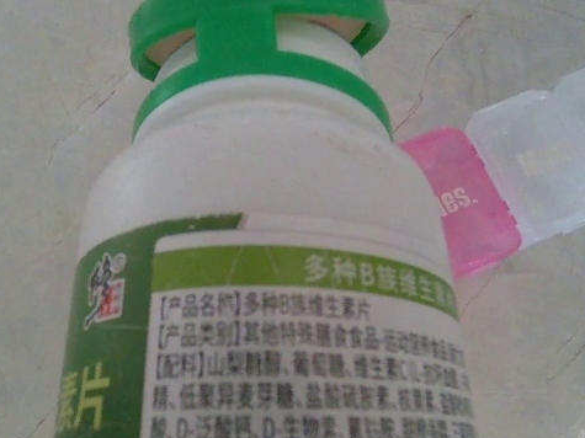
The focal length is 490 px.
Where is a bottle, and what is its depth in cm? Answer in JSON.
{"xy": [264, 423], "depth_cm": 3.8}
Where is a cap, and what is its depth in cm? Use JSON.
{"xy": [230, 23], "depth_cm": 5.8}
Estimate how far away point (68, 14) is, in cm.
16.3
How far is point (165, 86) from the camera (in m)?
0.062
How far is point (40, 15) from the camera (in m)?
0.162
